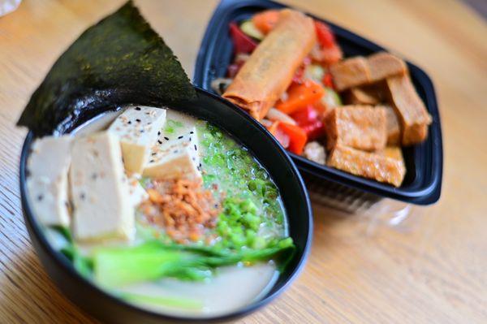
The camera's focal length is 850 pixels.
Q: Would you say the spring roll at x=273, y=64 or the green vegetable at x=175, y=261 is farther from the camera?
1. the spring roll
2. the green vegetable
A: 1
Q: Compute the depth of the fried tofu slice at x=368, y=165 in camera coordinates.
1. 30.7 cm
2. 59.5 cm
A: 2
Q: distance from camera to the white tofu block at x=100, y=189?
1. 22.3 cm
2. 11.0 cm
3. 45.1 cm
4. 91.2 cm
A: 3
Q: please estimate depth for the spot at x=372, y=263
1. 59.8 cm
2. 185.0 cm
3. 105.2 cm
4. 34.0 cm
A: 1
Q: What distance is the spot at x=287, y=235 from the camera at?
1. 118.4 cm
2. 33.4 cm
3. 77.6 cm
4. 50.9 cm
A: 4
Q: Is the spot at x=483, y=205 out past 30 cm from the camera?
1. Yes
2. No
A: 1
